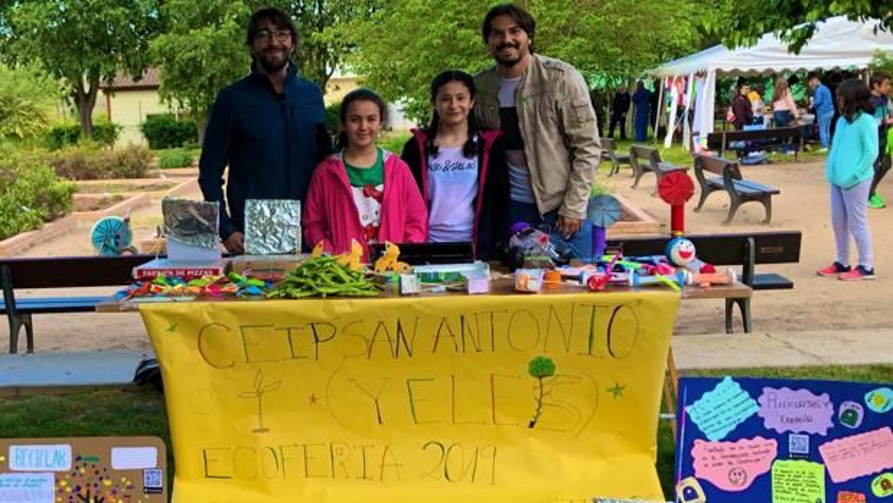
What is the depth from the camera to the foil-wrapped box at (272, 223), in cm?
376.4
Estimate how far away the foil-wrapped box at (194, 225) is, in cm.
366.6
